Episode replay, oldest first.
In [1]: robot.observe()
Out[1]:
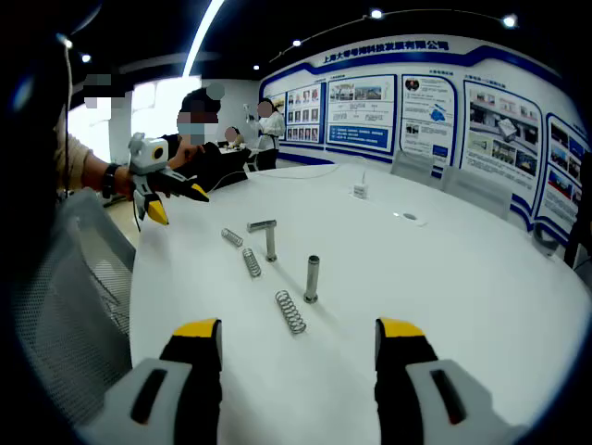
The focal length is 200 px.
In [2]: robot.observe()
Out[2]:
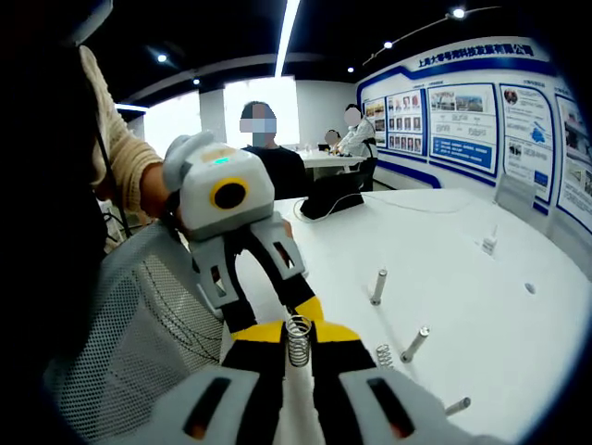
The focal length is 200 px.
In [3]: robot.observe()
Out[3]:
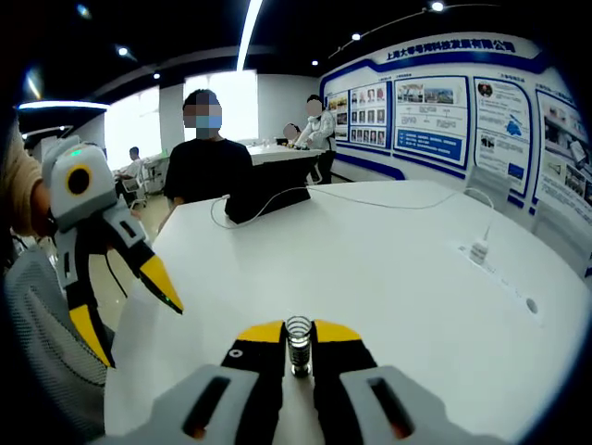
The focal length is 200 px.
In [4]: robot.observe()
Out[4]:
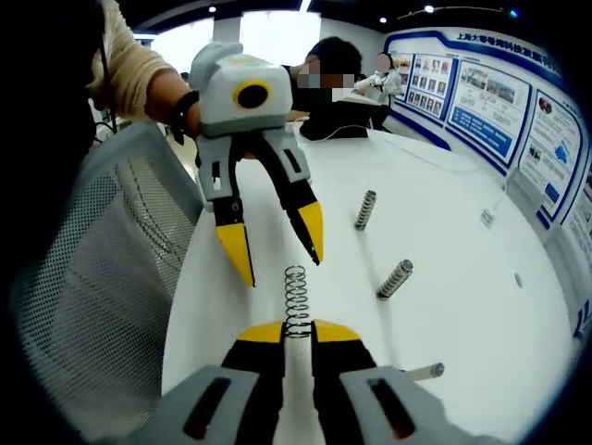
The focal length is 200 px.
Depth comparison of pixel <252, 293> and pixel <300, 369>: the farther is pixel <252, 293>.
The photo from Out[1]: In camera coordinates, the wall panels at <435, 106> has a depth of 1358 mm.
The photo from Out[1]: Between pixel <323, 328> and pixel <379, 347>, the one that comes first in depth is pixel <379, 347>.
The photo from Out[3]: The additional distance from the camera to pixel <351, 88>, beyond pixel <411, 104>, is 1017 mm.
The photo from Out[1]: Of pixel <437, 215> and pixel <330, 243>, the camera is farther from pixel <437, 215>.
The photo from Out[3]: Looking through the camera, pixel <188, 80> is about 2847 mm away.
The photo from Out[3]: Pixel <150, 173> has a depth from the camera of 3379 mm.
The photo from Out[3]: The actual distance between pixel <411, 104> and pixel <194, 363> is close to 2829 mm.
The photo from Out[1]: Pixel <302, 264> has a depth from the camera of 273 mm.
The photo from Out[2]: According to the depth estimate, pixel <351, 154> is 2229 mm from the camera.
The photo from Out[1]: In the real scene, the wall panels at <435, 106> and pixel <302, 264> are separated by 2231 mm, point to point.
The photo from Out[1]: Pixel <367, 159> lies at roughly 2349 mm from the camera.
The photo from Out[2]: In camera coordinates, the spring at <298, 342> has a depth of 106 mm.
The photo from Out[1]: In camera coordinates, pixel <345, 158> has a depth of 2652 mm.
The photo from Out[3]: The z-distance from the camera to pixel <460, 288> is 204 mm.
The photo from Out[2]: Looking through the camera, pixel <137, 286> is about 176 mm away.
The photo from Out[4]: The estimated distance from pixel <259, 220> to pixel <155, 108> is 229 mm.
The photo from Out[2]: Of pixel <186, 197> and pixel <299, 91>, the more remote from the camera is pixel <299, 91>.
